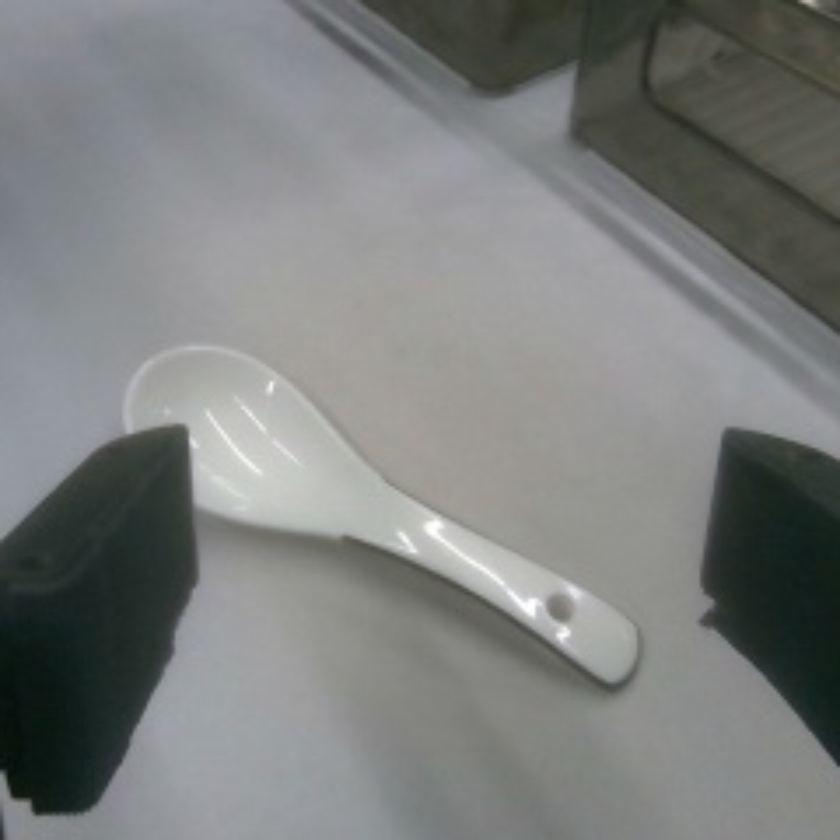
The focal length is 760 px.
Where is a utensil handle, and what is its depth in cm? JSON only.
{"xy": [547, 603], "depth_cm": 16.6}
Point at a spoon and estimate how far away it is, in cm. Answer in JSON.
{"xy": [281, 477], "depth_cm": 19.8}
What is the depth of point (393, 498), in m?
0.188
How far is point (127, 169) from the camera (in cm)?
28.2
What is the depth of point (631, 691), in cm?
16.4
